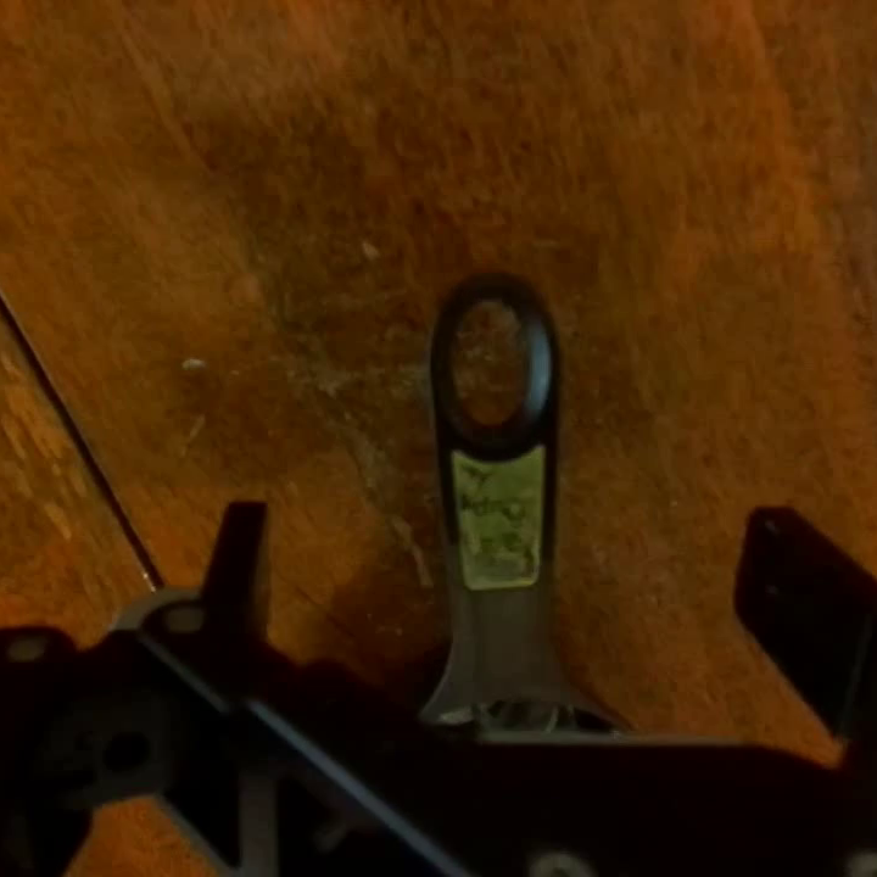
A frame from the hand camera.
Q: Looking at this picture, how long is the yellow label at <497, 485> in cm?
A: Roughly 2.4 cm
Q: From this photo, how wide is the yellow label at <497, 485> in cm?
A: Roughly 1.5 cm
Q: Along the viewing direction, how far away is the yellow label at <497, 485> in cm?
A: Roughly 16.1 cm
